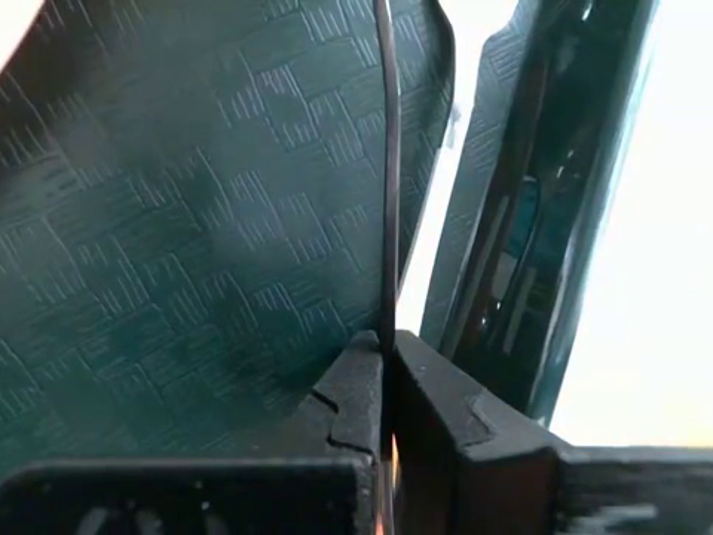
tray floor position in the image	(184, 237)
